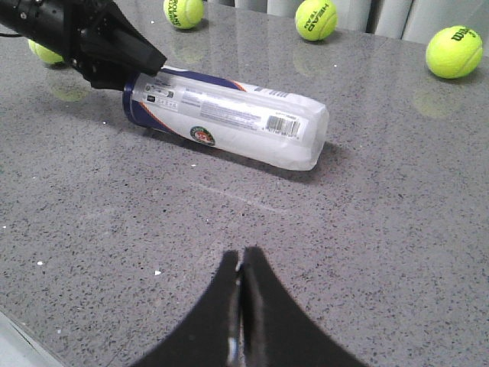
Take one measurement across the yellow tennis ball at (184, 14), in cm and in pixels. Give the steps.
Actual size ≈ 6.6 cm
Edges: (165, 14), (203, 14)
Size in the image = 203 - 165 = 38 px
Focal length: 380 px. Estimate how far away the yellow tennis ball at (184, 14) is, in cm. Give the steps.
Distance = focal length · actual size / size in the image = 380 · 6.6 / 38 = 66.0 cm
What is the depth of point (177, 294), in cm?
29.5
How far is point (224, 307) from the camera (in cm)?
8.0
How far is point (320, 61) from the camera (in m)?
0.570
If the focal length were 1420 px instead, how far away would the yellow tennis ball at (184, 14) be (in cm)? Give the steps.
Distance = focal length · actual size / size in the image = 1420 · 6.6 / 38 = 246.6 cm
